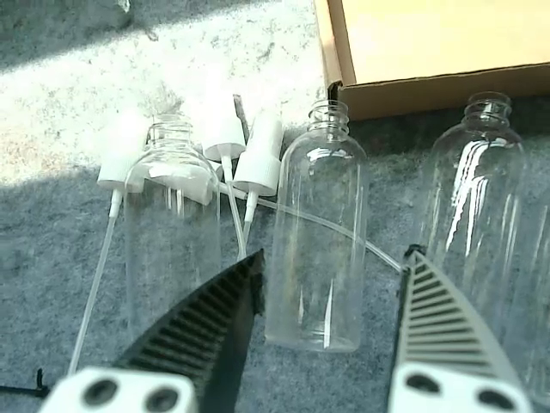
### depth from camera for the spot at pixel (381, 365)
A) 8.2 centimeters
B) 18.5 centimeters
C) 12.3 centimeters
B

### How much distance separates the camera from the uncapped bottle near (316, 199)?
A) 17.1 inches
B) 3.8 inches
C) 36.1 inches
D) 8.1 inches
D

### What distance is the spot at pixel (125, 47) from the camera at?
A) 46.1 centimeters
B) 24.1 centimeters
B

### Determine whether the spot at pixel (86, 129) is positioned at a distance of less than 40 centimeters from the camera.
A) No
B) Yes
B

